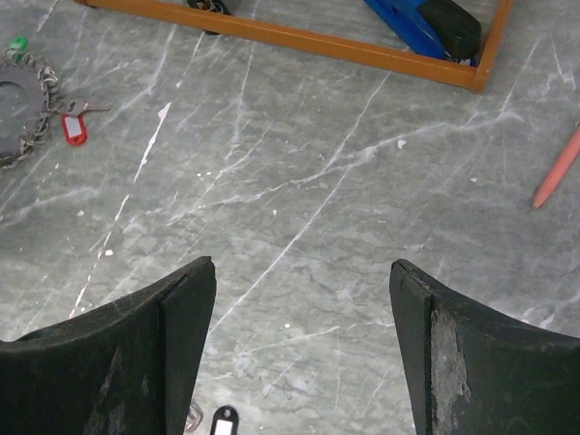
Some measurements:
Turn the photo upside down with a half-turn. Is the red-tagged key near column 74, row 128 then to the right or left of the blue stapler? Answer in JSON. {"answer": "right"}
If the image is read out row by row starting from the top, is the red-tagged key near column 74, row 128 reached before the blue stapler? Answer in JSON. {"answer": "no"}
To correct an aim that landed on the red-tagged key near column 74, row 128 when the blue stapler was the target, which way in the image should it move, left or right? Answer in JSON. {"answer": "right"}
